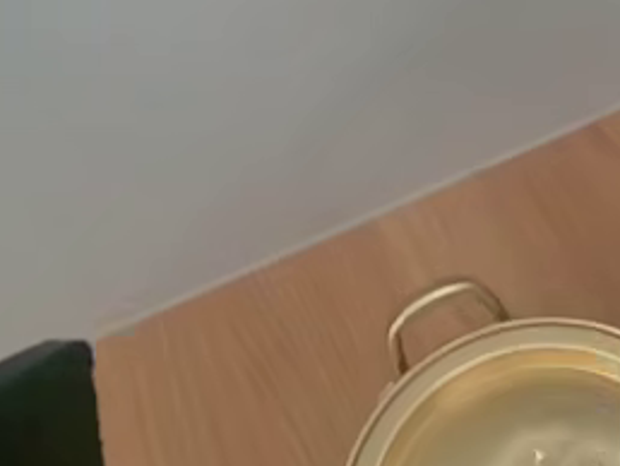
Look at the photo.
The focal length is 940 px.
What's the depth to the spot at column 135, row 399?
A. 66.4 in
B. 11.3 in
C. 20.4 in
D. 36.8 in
C. 20.4 in
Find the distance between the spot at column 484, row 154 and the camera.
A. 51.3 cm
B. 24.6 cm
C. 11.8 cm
A. 51.3 cm
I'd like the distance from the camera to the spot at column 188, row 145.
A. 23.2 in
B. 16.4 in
B. 16.4 in
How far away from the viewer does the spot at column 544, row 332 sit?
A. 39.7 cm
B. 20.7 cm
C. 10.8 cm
A. 39.7 cm
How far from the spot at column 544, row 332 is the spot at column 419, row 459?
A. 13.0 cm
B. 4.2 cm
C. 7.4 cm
C. 7.4 cm
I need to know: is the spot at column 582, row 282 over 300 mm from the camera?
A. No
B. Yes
B. Yes
